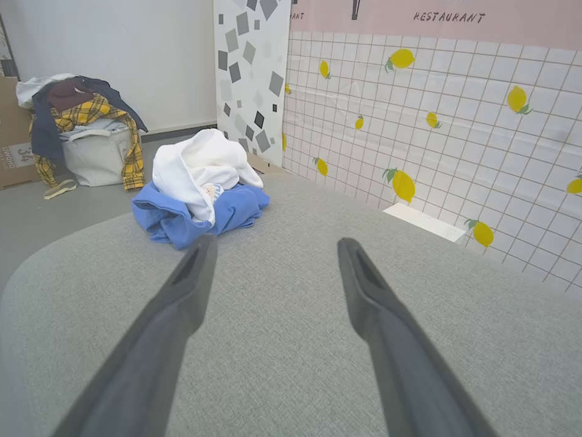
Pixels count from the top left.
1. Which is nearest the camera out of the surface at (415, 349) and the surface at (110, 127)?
surface at (415, 349)
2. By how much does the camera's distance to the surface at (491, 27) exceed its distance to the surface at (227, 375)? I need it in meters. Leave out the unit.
0.47
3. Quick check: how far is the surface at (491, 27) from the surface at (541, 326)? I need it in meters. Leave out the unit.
0.72
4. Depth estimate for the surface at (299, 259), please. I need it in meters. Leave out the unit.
0.38
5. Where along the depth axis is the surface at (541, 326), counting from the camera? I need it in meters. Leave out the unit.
0.32
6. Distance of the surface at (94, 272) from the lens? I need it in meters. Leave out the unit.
0.36
